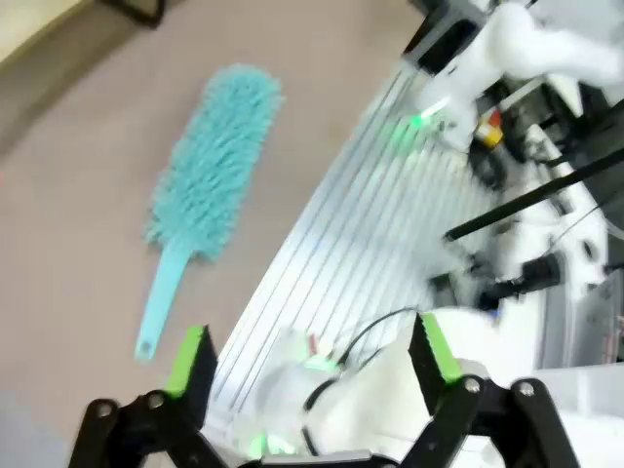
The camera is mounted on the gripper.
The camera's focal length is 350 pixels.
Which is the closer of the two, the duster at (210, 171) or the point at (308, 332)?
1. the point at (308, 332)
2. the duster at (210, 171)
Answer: 2
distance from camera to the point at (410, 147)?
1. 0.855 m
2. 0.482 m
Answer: 1
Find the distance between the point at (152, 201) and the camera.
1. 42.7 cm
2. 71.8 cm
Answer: 1
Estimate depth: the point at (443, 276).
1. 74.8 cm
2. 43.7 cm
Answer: 1
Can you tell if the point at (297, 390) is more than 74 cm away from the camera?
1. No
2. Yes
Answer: 1
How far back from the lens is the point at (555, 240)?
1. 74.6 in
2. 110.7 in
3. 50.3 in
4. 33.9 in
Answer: 4
